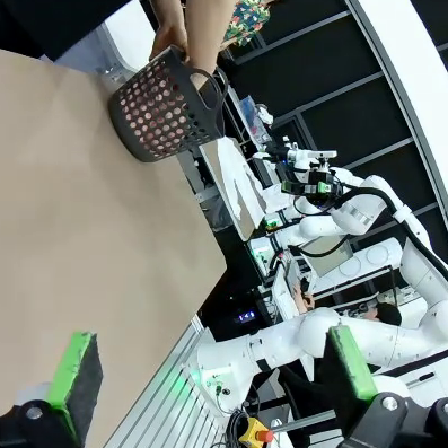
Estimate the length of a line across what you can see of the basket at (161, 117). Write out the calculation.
Real span ≈ 20.9 cm
Opposite edges: (146, 67), (198, 145)
Span in pixels = √((198 - 146)² + (145 - 67)²) = 94 px
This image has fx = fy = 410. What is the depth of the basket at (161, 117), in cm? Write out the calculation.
Depth = focal length · real span / span in pixels = 410 · 20.9 / 94 = 91.2 cm
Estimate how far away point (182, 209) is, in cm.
106.6
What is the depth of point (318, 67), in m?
4.434
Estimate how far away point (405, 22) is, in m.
3.884
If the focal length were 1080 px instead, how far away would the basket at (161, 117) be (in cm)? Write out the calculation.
Depth = focal length · real span / span in pixels = 1080 · 20.9 / 94 = 240.1 cm
